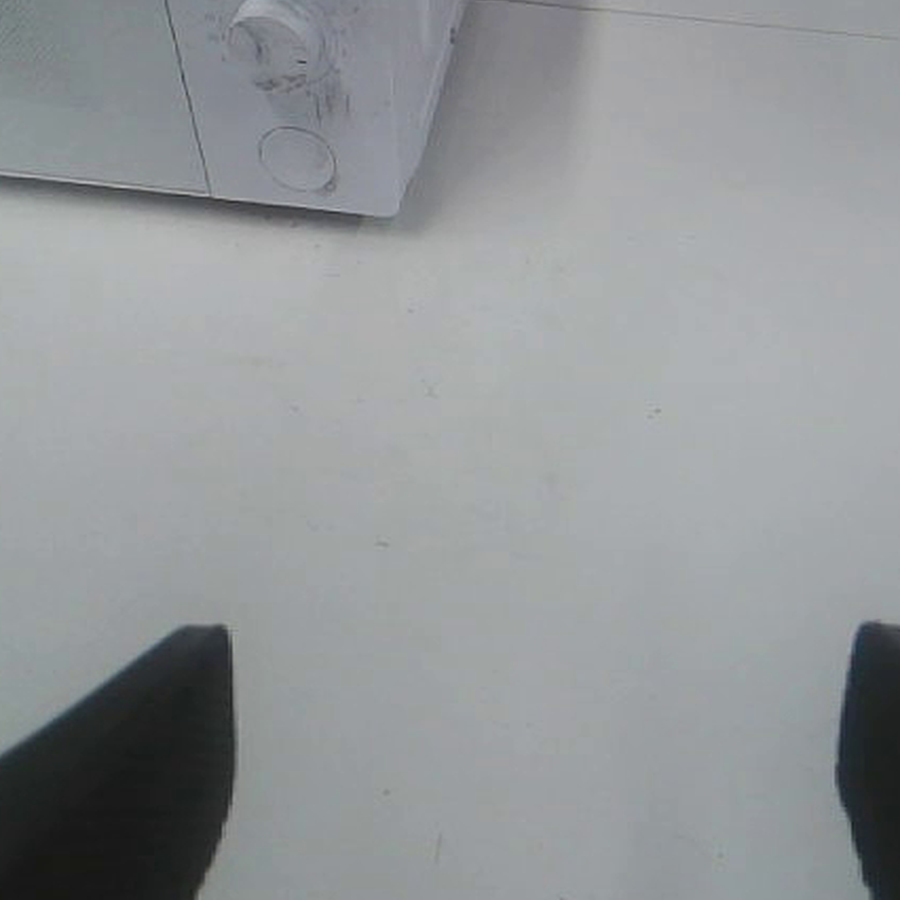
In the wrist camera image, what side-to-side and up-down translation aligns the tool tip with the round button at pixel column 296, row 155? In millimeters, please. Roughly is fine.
left 106 millimetres / up 14 millimetres
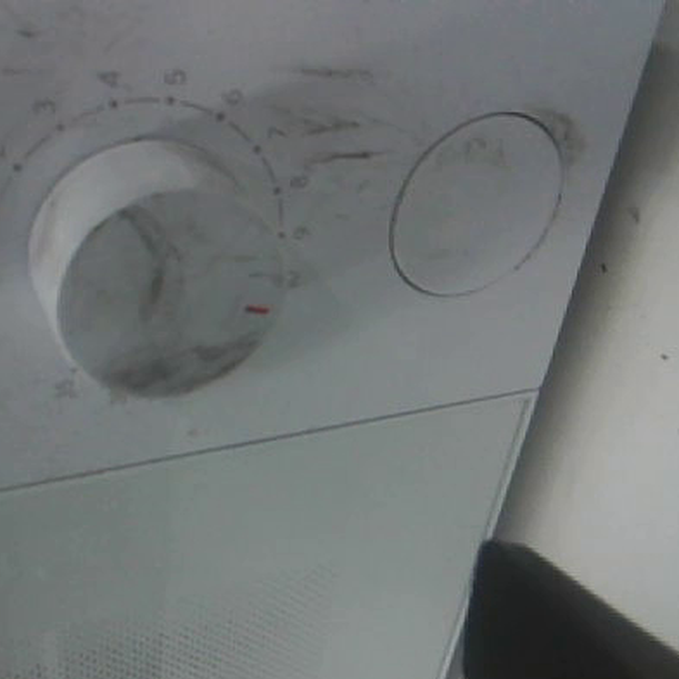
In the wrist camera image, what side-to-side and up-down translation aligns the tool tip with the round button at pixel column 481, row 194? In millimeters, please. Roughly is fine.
right 48 millimetres / up 48 millimetres
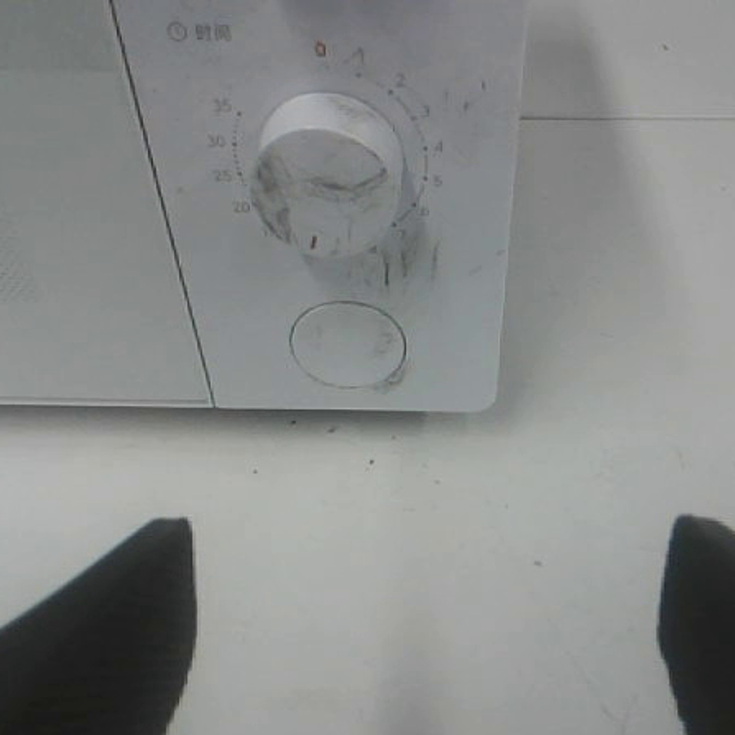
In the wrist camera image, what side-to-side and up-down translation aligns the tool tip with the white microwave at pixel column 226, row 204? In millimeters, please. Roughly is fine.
left 52 millimetres / up 33 millimetres
